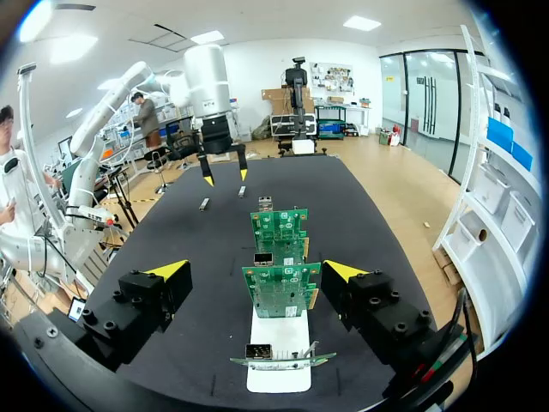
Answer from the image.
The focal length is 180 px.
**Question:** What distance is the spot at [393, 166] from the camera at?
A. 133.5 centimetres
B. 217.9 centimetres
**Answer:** B

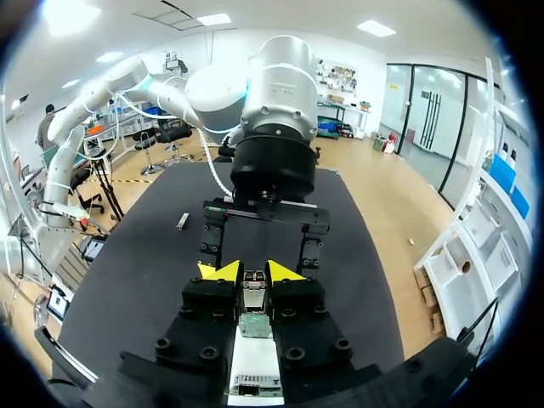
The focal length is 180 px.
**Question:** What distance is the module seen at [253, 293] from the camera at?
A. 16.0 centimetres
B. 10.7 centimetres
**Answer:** B

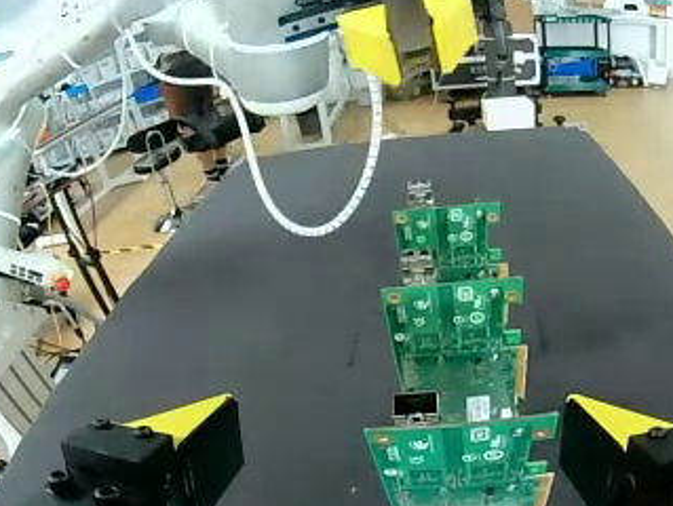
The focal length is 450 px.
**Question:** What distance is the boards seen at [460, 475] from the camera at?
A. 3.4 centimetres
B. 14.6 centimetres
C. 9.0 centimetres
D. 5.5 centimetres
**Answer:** B

